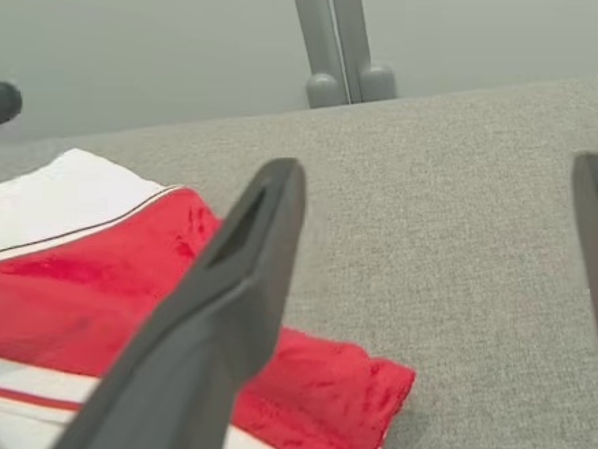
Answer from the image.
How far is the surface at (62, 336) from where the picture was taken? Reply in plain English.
Close to 27.4 centimeters.
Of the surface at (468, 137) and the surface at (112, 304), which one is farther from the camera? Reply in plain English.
The surface at (468, 137) sits farther back.
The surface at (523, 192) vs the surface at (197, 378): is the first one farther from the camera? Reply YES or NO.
YES
